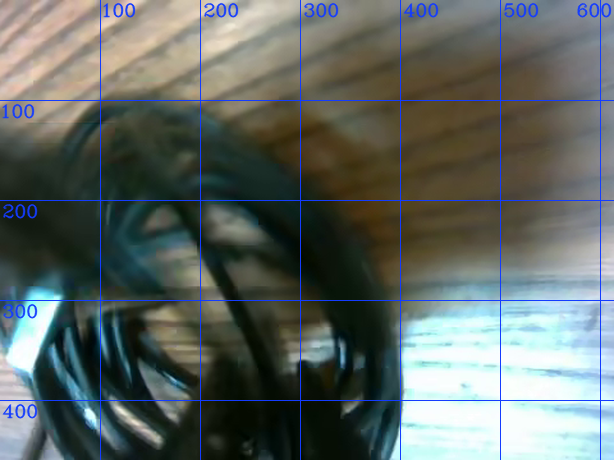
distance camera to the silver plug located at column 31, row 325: 4.2 inches
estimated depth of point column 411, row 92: 3.3 inches
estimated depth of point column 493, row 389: 4.0 inches
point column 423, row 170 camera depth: 3.5 inches
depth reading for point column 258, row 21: 3.4 inches
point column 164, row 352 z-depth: 5.0 inches
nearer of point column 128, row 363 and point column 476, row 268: Point column 476, row 268
